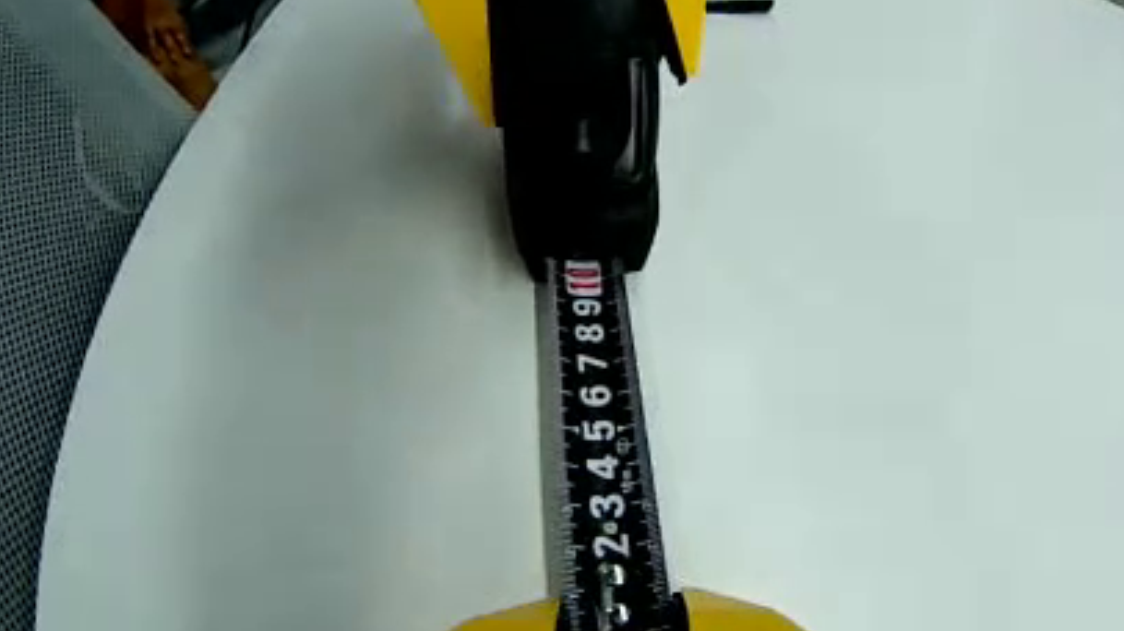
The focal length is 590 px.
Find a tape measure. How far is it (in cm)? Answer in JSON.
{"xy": [607, 552], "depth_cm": 12.4}
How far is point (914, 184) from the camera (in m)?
0.221
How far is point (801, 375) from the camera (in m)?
0.166
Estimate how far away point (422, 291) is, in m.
0.179
